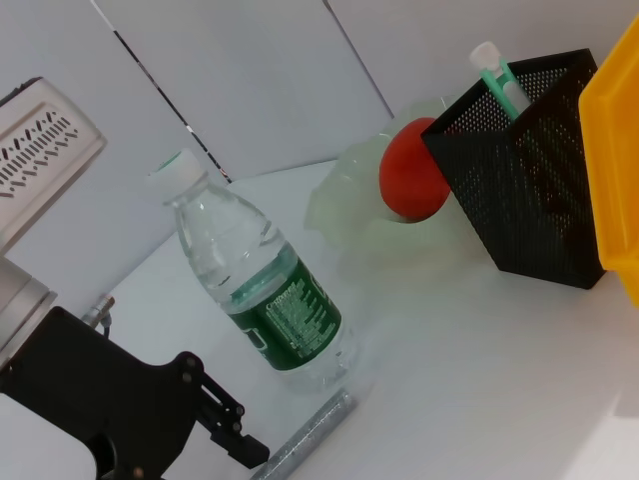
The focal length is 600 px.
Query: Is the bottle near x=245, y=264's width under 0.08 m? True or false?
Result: True
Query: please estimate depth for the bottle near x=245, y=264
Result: About 36.2 cm
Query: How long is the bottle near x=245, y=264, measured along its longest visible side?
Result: About 17.9 cm
